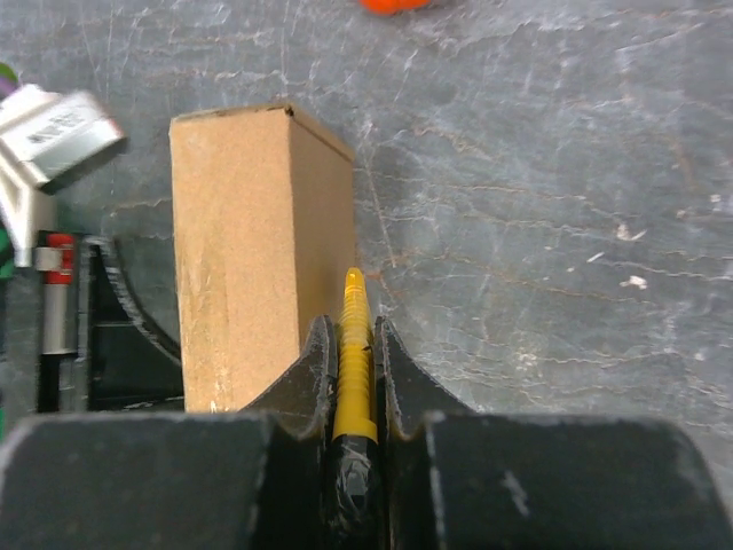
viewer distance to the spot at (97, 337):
0.19 m.
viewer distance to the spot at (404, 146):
0.24 m.
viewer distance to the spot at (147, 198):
0.28 m.
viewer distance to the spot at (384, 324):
0.14 m.
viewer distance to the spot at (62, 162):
0.17 m.
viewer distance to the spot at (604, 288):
0.22 m.
